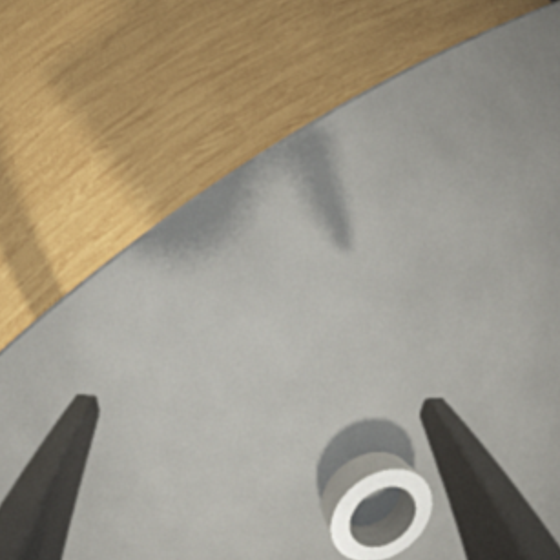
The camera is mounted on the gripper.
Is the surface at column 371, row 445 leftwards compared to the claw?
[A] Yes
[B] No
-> B
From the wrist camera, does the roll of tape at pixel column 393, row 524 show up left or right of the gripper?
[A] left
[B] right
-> B
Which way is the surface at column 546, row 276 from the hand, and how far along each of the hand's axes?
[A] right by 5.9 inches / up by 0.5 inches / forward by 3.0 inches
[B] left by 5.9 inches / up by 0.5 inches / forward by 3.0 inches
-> A
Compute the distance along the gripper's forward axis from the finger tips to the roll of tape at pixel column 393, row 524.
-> 0.6 inches
